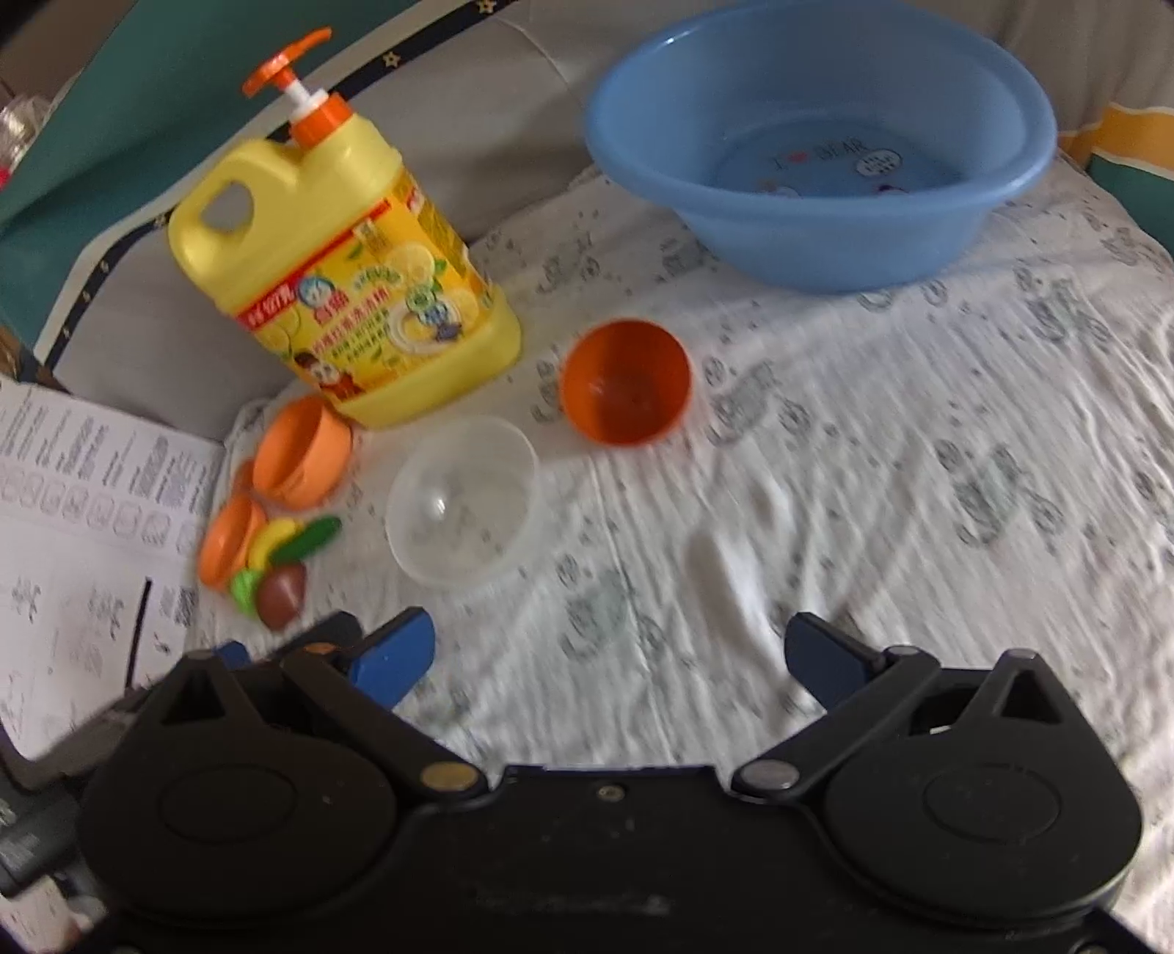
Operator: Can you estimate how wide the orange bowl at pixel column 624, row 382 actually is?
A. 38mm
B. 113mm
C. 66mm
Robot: C
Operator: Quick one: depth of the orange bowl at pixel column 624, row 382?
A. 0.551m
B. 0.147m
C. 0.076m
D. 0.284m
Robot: D
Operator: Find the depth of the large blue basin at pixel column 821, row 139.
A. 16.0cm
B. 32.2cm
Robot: B
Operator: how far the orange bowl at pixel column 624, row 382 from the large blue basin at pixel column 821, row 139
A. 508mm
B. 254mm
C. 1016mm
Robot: B
